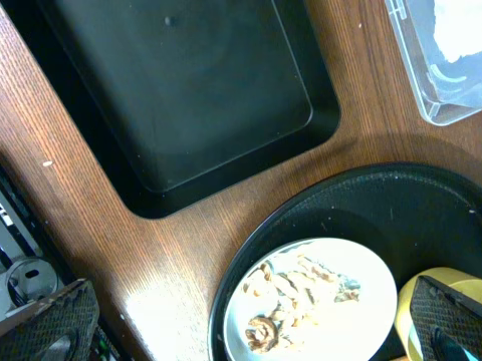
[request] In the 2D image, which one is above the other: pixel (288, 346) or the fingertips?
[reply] the fingertips
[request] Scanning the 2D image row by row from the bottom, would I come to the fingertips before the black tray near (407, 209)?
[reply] yes
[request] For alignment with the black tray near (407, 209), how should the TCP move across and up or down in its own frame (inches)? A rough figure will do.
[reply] 6 inches to the right / 4 inches down
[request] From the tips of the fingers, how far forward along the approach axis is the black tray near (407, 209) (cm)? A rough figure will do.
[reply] 22 centimeters
